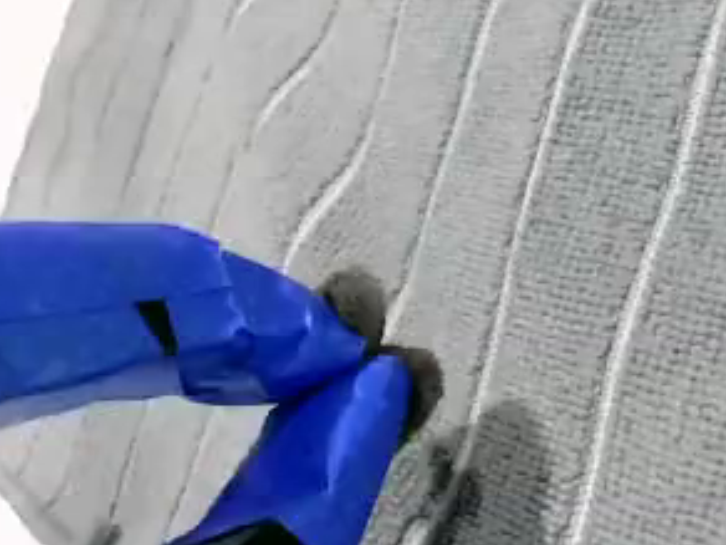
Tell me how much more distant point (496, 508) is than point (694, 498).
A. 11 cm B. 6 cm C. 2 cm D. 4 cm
C.
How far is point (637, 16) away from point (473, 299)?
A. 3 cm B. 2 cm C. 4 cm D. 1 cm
C.
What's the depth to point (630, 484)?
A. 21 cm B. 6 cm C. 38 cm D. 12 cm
D.
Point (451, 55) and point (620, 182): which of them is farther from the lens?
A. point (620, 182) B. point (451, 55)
B.
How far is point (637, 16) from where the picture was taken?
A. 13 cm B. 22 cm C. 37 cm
A.
